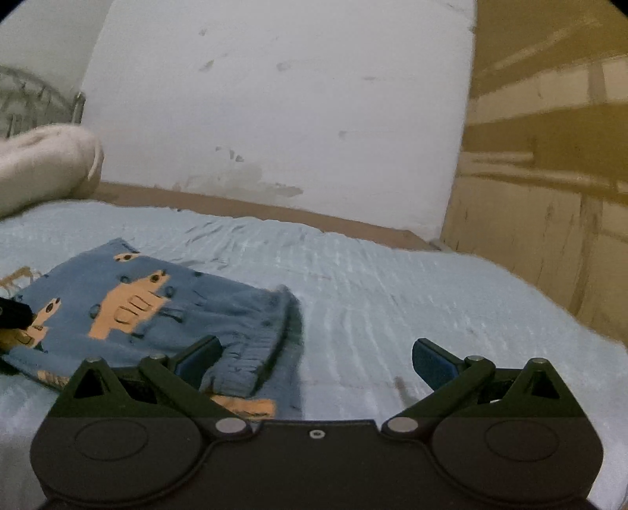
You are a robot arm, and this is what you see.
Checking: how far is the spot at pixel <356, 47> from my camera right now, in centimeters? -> Roughly 117.3 centimeters.
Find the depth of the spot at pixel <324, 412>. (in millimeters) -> Roughly 150 millimeters.
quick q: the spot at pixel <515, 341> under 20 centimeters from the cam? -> No.
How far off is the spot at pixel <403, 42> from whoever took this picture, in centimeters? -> Roughly 115.3 centimeters.
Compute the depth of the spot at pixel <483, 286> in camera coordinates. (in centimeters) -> Roughly 46.1 centimeters.
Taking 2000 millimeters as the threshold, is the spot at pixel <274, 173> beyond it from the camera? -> No.
